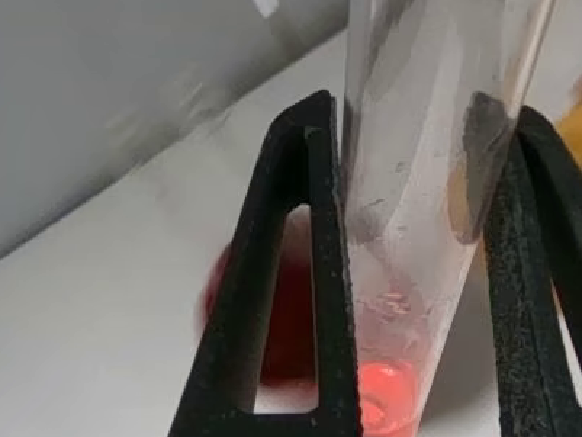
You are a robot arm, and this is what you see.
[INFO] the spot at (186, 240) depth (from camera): 0.536 metres
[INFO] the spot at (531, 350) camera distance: 0.089 metres
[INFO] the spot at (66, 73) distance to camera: 0.503 metres
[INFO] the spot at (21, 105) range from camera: 0.505 metres
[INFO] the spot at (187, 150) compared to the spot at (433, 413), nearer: The spot at (433, 413)
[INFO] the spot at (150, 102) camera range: 0.546 metres
